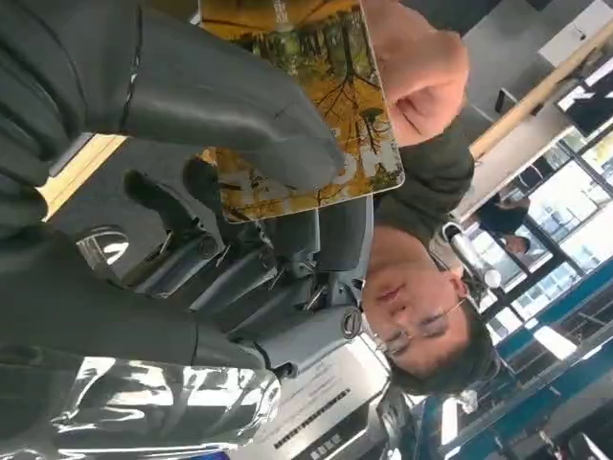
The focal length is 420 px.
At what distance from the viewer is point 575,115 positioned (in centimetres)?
262.6

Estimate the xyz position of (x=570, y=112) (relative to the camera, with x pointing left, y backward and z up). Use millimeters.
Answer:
(-1748, -2637, 779)

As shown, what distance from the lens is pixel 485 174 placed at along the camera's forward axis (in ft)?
8.834

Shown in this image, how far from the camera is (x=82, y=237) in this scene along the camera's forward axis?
2.069 meters

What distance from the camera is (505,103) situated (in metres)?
2.439

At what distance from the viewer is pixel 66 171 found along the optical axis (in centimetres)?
57.2

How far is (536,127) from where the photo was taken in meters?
2.645

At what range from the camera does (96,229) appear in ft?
6.887

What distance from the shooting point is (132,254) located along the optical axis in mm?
2519

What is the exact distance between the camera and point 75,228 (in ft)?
6.614
